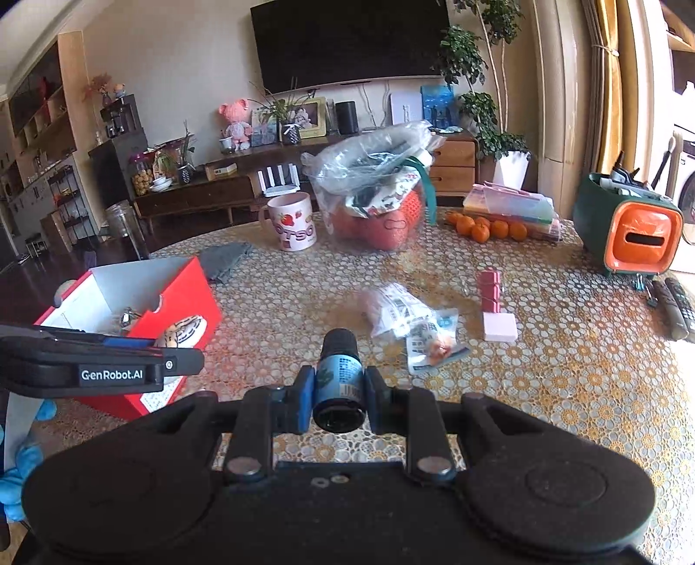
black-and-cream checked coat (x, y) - No black-and-cream checked coat visible
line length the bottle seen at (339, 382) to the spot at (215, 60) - 249.5 centimeters
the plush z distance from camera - 194.9 centimeters
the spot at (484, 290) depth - 39.3 centimeters
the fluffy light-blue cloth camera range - No fluffy light-blue cloth visible
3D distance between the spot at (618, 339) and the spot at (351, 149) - 50.6 centimeters
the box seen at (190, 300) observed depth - 39.2 centimeters
